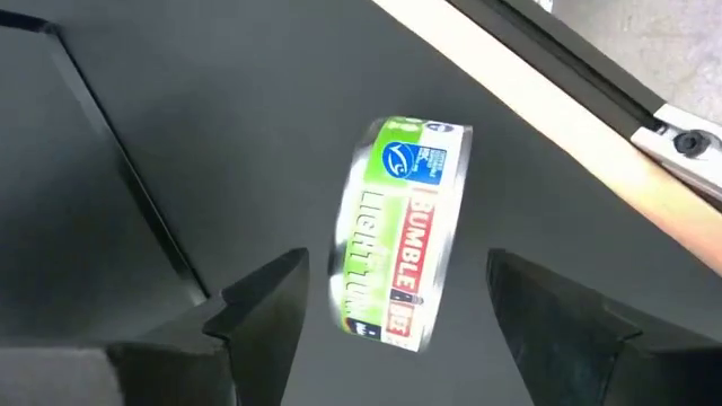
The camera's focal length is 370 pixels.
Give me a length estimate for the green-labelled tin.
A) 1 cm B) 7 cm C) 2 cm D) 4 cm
B
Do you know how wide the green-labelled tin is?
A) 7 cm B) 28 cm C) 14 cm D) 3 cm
D
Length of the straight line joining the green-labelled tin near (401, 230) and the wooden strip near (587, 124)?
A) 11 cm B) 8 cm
A
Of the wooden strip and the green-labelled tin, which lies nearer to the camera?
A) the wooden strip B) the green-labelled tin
B
